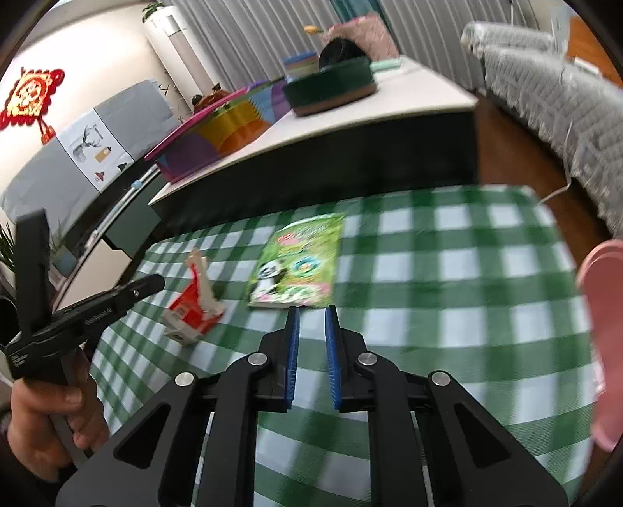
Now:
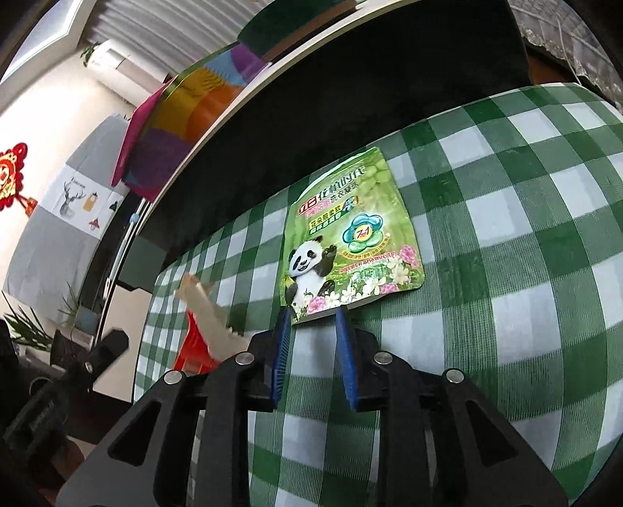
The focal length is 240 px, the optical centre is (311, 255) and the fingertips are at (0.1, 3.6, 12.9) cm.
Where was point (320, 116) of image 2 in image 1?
[315, 174]
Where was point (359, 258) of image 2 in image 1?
[297, 280]
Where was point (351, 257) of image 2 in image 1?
[293, 278]
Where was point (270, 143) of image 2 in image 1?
[276, 180]
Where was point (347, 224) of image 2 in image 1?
[299, 259]
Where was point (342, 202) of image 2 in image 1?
[304, 244]
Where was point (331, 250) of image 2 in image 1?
[284, 271]
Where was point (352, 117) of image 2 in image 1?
[336, 180]
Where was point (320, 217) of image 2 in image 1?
[288, 248]
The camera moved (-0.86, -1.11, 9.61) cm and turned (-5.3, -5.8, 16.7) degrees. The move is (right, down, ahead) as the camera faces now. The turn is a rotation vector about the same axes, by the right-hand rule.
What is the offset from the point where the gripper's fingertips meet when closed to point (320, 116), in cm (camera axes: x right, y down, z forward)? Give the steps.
In image 1: (315, 174)
Lens distortion: too large to triangulate
Depth ≈ 16.8 cm
Right of the camera ≈ 0.7 cm
Down from the camera ≈ -11.1 cm
Offset = (right, down, depth) - fingertips = (0.7, -11.1, 16.8) - (0.1, 3.6, 12.9) = (0.6, -14.7, 3.9) cm
Between the fingers? no
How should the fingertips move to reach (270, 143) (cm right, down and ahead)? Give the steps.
In image 1: (276, 180)
Lens distortion: too large to triangulate
Depth ≈ 19.5 cm
Right of the camera ≈ -3.7 cm
Down from the camera ≈ -10.0 cm
Offset = (right, down, depth) - fingertips = (-3.7, -10.0, 19.5) - (0.1, 3.6, 12.9) = (-3.8, -13.6, 6.6) cm
Between the fingers? no
